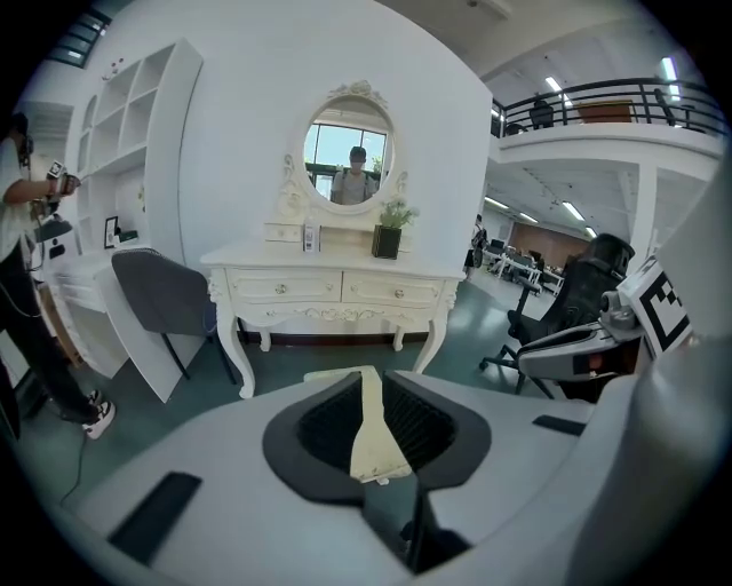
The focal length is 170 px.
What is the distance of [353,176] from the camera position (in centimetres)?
79.6

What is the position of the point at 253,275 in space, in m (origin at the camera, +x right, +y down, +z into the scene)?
(-0.360, -0.048, 0.486)

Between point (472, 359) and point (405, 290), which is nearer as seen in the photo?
point (405, 290)

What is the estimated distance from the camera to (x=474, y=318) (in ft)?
6.235

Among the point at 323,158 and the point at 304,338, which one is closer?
the point at 323,158

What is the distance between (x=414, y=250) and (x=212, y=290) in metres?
1.012

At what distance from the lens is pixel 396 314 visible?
658 millimetres

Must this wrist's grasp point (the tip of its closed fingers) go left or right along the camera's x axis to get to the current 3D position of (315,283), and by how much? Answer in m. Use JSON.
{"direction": "left", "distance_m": 0.182}

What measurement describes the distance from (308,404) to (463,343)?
170.2 cm

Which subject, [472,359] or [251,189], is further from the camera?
[472,359]

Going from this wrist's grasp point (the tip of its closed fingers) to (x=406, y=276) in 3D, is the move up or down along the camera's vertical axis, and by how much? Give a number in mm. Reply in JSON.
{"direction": "up", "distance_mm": 103}

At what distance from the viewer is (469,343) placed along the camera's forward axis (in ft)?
4.742

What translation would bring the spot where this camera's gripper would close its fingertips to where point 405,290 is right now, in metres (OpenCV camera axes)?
(0.128, -0.055, 0.507)

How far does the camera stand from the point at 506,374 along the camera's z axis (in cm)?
111.1

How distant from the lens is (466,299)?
242.5cm

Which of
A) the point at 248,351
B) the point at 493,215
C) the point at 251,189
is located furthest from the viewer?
the point at 493,215

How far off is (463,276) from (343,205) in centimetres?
65.1

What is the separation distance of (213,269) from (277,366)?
75.6 cm

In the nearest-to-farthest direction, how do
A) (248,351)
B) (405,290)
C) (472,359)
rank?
(405,290), (248,351), (472,359)

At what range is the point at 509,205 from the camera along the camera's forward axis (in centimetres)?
381.5

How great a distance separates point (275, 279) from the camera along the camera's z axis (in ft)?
1.681

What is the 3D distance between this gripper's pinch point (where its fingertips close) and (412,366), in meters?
1.181

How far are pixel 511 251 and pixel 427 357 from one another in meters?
5.974

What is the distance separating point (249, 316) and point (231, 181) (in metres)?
0.714

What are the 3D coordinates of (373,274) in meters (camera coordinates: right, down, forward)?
(0.019, -0.056, 0.582)

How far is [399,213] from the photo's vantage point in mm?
644

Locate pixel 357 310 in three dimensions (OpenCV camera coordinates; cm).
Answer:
(-3.8, 7.5, 63.4)
